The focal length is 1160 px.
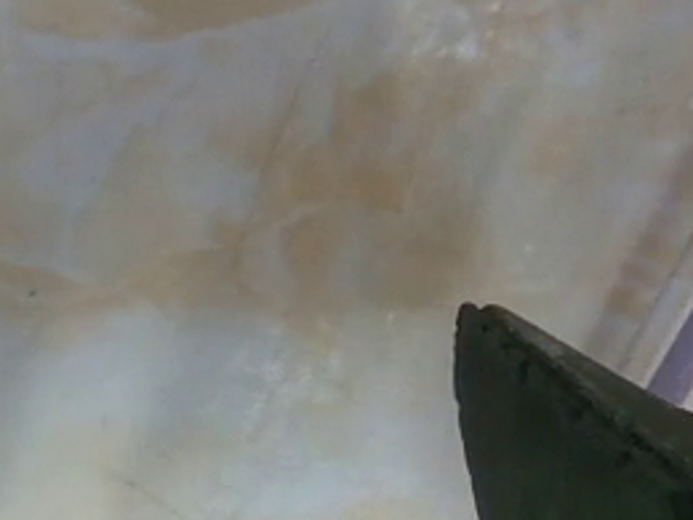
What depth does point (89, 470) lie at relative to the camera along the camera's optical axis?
0.162m

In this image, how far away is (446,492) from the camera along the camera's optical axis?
0.177 m

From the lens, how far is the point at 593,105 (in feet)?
0.513

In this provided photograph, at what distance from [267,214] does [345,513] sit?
0.050 meters

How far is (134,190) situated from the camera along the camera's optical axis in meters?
0.146

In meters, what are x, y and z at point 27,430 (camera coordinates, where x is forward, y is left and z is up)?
(0.157, 0.044, -0.024)

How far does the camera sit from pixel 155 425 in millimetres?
161

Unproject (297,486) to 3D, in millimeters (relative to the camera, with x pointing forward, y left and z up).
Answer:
(171, 8, -33)

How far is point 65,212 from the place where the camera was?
0.475ft

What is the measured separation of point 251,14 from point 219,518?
0.074 metres

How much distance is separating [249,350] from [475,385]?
3.1cm

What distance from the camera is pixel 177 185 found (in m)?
0.147

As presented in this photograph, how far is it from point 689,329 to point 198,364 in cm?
7.0

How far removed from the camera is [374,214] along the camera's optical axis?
155 millimetres

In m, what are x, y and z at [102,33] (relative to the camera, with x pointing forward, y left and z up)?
(0.137, 0.030, 0.028)

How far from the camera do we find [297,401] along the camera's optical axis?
0.540ft
